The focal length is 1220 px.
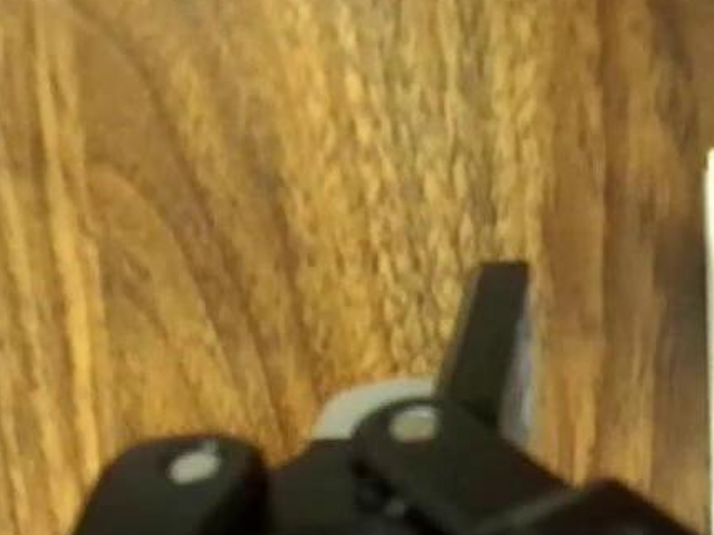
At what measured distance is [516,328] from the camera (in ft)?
0.45

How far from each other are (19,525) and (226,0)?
0.12m

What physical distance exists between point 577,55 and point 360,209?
46 millimetres

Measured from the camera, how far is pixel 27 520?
25.4 centimetres

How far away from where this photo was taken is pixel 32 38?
20.4cm

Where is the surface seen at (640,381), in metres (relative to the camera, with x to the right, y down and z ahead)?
(0.051, 0.021, 0.216)

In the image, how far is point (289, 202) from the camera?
0.689 feet

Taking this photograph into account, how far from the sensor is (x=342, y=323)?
8.67 inches

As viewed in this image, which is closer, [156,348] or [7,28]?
[7,28]

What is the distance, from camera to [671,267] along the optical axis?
0.20 m

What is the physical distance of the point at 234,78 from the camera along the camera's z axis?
20.1 cm

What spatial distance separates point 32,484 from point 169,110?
84 millimetres

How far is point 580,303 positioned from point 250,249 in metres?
0.06

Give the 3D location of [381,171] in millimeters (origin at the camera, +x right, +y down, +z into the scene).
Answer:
(4, -16, 204)

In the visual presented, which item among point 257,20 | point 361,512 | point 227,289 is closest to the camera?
point 361,512

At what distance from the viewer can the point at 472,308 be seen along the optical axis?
0.14 metres

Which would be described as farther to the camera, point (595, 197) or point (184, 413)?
point (184, 413)

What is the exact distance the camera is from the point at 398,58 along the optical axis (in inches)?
7.63

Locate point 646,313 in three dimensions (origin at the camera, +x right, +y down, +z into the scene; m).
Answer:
(0.050, 0.008, 0.209)

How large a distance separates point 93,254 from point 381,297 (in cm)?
4.9

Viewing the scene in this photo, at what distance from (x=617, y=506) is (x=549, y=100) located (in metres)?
0.11

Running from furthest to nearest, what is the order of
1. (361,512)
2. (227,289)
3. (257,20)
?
(227,289) → (257,20) → (361,512)
